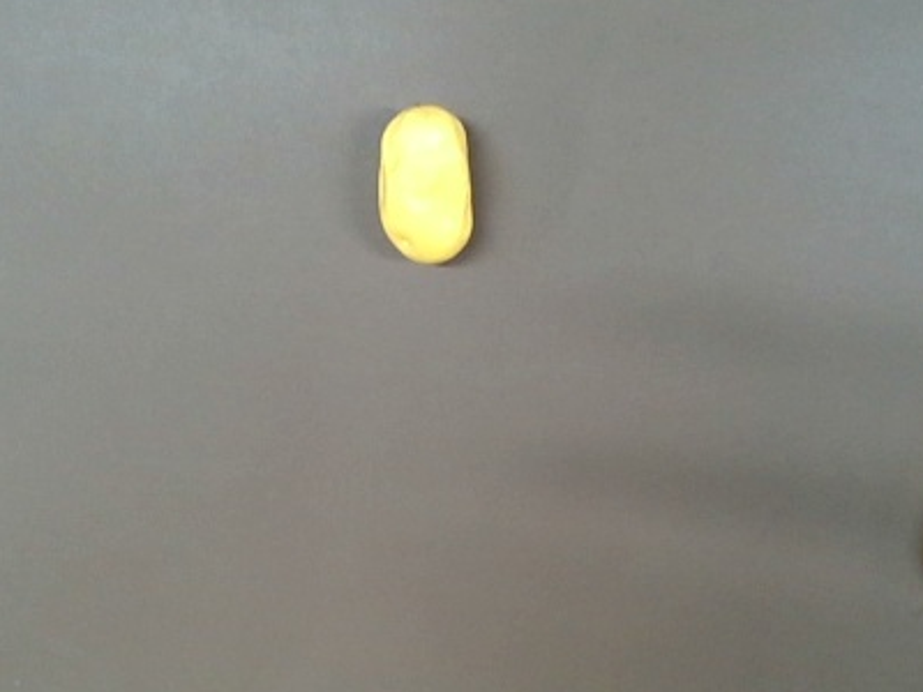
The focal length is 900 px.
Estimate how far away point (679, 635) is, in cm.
65.4
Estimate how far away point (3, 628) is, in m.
0.688
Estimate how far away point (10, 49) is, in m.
0.558
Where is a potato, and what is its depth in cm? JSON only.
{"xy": [423, 183], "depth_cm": 51.1}
